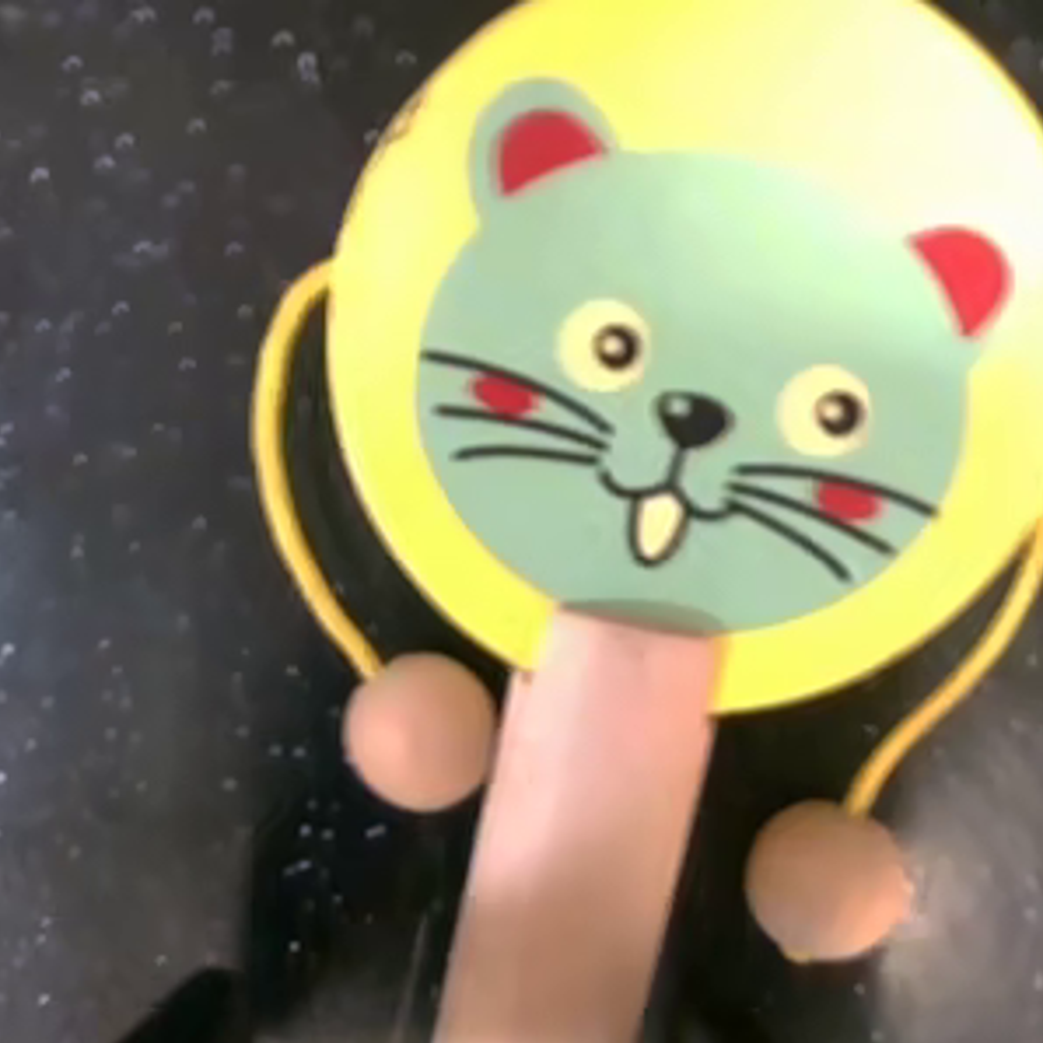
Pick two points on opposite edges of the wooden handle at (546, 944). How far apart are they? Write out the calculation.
True span ≈ 1.3 cm
Edge pixels: (461, 924), (648, 969)
Apparent span = √((648 - 461)² + (969 - 924)²) = 192 px
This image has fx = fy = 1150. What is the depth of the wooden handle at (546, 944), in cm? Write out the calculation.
Depth = focal length × true span / apparent span = 1150 × 1.3 / 192 = 7.8 cm
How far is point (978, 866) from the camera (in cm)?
9.1
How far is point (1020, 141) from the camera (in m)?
0.07
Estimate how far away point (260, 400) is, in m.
0.09
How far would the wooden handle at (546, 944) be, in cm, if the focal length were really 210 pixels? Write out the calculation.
Depth = focal length × true span / apparent span = 210 × 1.3 / 192 = 1.4 cm
